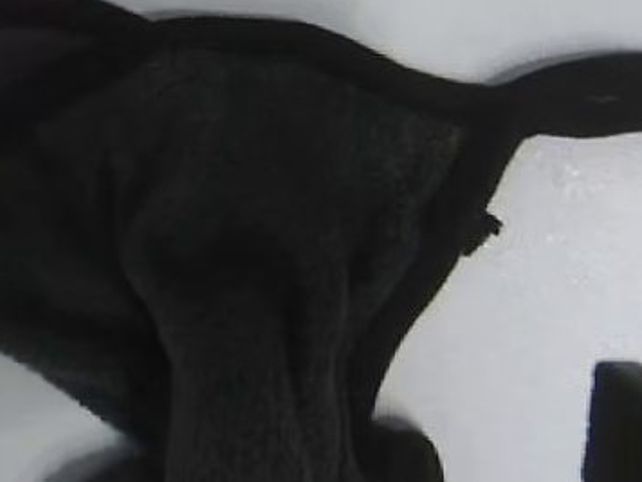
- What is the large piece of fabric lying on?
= It is lying on a pale, whitish surface.
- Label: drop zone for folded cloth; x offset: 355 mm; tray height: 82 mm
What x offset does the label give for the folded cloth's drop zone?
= The label gives an x offset of 355 mm.
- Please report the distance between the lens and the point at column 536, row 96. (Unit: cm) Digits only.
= 18.9
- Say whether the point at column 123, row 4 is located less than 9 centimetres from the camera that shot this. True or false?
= False.
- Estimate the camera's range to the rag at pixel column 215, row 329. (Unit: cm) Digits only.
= 16.8
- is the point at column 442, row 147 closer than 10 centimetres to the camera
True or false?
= False.
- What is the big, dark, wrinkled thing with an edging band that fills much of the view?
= A piece of black fabric
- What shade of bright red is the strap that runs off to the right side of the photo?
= It isn't red; it's black
